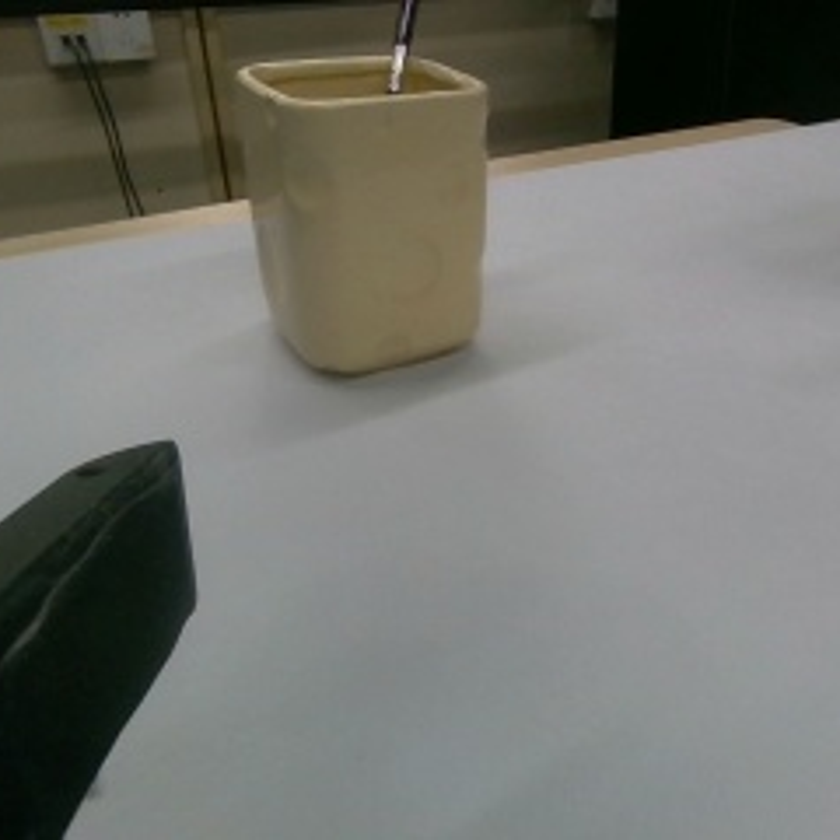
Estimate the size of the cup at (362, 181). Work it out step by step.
Actual span ~ 13.6 cm
Edge pixels: (362, 57), (362, 372)
Span in the image = 372 - 57 = 315 px
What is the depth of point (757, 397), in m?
0.309
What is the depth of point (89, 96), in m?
1.298
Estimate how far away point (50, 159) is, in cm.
131.2
